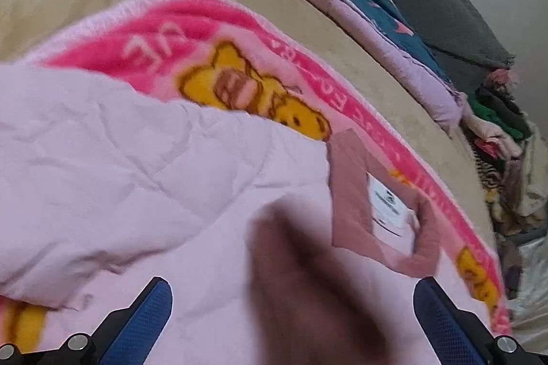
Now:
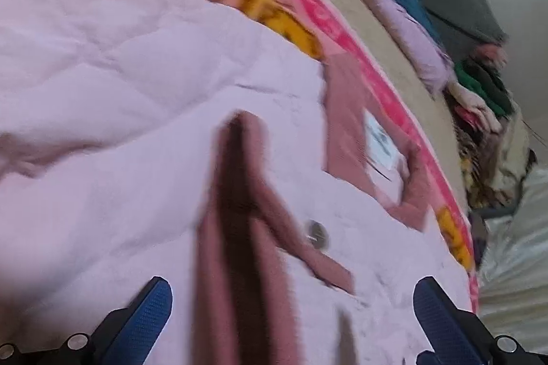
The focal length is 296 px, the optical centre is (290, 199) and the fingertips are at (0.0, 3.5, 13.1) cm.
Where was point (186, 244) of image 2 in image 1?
[231, 309]
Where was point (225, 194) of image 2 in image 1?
[255, 275]
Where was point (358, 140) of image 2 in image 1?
[362, 210]
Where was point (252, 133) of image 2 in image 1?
[271, 226]
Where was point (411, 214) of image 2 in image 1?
[421, 265]
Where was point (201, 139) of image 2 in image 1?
[233, 236]
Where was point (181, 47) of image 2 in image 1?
[207, 164]
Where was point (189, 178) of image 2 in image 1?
[229, 265]
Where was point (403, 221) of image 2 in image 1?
[410, 274]
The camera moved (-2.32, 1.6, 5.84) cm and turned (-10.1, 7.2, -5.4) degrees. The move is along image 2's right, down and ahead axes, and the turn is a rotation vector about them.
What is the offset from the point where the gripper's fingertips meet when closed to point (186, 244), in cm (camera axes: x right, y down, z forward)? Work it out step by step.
Match in image 1: (231, 309)
Lens distortion: small
Corrected for the turn = (231, 309) rotated by (10.1, -7.2, 5.4) degrees = (187, 248)
Parallax in y = 248 - 244 = 4 px, too small to triangulate
Depth ≈ 12.6 cm
Right of the camera ≈ -4.6 cm
Down from the camera ≈ 2.0 cm
From the fingertips = (right, down, depth) - fingertips = (-4.6, 2.0, 12.6) - (0.0, 3.5, 13.1) = (-4.6, -1.5, -0.5) cm
Between the fingers? maybe
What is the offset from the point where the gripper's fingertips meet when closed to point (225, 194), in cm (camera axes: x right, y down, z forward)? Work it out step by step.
Match in image 1: (255, 275)
Lens distortion: too large to triangulate
Depth ≈ 14.1 cm
Right of the camera = (x - centre x) × depth / focal length = (225 - 290) × 14.1 / 296 = -3.1 cm
Down from the camera = (y - centre y) × depth / focal length = (194 - 199) × 14.1 / 296 = -0.2 cm
From the fingertips = (right, down, depth) - fingertips = (-3.1, -0.2, 14.1) - (0.0, 3.5, 13.1) = (-3.1, -3.7, 1.0) cm
Between the fingers? no
